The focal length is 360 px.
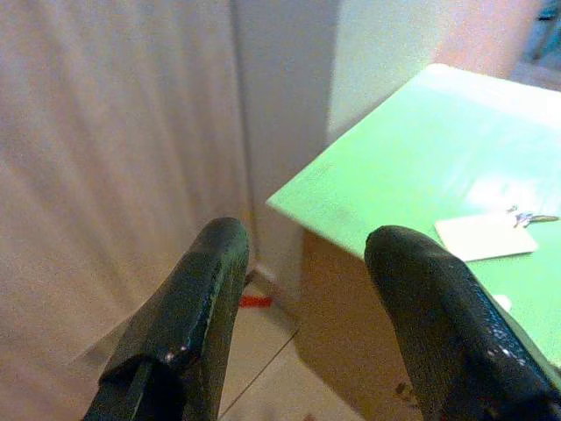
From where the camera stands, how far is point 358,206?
0.392 m

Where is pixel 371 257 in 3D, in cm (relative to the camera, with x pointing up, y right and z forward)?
(-1.4, 2.6, 10.4)

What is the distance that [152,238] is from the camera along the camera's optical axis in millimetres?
537

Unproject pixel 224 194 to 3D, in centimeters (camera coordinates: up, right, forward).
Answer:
(2.8, -10.0, 61.8)

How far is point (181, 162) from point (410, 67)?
1.254 feet

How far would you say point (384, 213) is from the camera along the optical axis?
38.4 centimetres

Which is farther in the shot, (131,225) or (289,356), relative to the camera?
(289,356)

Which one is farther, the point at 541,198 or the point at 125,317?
the point at 125,317

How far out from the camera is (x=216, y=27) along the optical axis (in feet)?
1.455

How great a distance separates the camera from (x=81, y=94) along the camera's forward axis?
36.1 cm

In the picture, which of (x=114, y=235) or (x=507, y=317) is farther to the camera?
(x=114, y=235)

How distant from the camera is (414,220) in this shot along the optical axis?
0.374 m

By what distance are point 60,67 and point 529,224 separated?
1.606 ft

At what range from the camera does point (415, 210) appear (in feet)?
1.263

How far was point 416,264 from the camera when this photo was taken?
0.078 meters

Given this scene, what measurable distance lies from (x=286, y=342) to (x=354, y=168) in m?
0.536

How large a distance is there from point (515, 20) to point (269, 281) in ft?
3.024
